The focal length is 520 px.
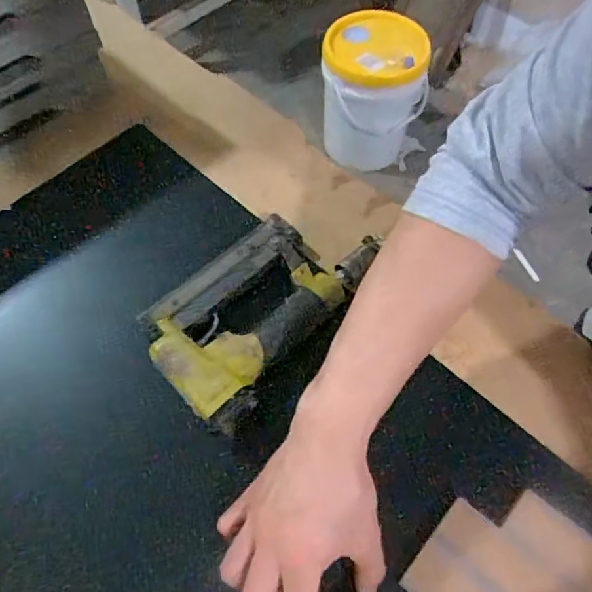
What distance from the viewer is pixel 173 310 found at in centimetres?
47.1

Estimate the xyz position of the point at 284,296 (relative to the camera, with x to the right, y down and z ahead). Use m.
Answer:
(-0.011, 0.001, 0.476)

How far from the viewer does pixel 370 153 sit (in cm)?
165.1

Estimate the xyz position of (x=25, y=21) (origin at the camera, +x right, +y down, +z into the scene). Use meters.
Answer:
(-0.270, -0.273, 0.516)

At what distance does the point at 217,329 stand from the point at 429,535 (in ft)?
0.79

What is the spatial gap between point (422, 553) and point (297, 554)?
0.10 m

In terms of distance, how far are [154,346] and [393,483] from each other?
8.91 inches

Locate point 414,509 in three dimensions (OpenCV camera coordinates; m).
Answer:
(0.092, 0.166, 0.402)

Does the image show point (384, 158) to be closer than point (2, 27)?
No

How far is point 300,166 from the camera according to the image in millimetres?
591

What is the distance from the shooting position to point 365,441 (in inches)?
14.23

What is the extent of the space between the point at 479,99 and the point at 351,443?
250 millimetres

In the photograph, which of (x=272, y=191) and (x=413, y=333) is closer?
(x=413, y=333)

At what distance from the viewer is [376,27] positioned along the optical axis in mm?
1520

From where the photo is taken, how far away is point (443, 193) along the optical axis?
0.35 m

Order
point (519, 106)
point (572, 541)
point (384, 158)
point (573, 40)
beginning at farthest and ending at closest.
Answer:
point (384, 158)
point (572, 541)
point (519, 106)
point (573, 40)

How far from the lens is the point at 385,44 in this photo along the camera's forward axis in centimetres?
147.0

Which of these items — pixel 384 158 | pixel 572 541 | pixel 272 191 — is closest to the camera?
pixel 572 541

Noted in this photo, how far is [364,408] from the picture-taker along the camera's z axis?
36.2cm

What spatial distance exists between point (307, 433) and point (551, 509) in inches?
8.21

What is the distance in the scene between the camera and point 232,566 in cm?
36.3

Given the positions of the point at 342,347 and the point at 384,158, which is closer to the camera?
the point at 342,347

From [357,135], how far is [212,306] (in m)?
1.24
